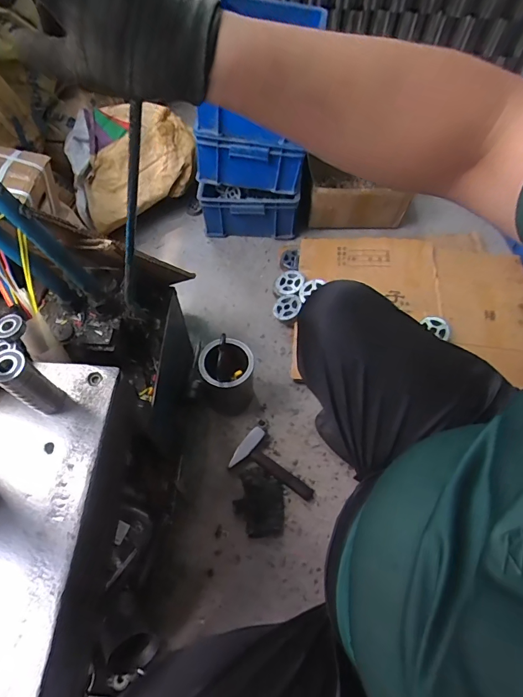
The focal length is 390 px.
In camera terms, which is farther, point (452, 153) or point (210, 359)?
point (210, 359)

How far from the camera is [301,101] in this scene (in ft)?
1.06

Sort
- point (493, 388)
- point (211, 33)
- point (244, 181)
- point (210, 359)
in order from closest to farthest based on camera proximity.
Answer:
point (211, 33) < point (493, 388) < point (210, 359) < point (244, 181)

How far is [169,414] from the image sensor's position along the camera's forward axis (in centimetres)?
93.0

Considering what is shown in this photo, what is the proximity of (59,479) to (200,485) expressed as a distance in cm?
45.5

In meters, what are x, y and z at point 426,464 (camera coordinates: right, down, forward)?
(0.168, 0.120, 0.405)

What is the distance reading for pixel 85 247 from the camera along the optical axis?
656 mm

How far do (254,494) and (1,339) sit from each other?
0.59 meters

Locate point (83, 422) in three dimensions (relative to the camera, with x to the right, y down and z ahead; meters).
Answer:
(-0.233, 0.097, 0.491)

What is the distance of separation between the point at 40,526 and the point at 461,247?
1.38 meters

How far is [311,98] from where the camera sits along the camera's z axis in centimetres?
32.5

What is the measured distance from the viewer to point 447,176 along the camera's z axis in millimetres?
351

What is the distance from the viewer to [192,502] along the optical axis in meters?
0.85

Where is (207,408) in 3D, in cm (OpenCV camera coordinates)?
(-13.7, 15.3, 96.0)

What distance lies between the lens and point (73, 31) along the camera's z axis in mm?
260

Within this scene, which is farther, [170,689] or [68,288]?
[68,288]

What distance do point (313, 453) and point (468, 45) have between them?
5.235 feet

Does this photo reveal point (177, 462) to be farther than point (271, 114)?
Yes

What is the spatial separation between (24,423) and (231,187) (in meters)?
0.93

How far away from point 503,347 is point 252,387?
2.106 ft

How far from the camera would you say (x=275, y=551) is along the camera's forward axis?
0.82m

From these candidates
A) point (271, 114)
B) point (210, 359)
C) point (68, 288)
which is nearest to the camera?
point (271, 114)

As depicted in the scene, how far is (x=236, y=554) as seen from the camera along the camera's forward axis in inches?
31.80
